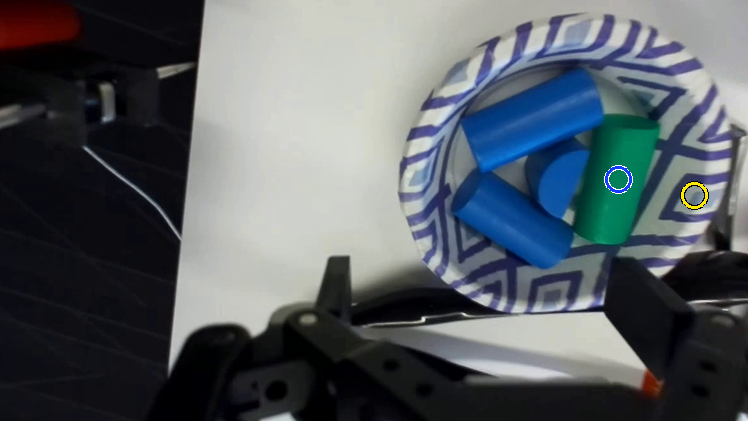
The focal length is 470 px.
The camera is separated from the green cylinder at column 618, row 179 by 23.3 centimeters.
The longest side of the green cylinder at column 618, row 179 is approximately 6.5 centimeters.
